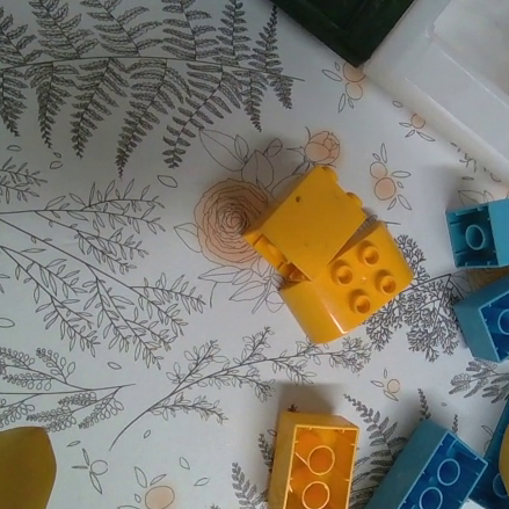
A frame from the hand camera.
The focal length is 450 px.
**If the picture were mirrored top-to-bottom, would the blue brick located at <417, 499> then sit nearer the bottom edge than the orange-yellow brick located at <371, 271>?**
no

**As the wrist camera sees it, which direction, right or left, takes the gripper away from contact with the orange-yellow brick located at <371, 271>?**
left

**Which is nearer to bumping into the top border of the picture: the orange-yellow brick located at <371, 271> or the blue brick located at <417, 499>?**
the orange-yellow brick

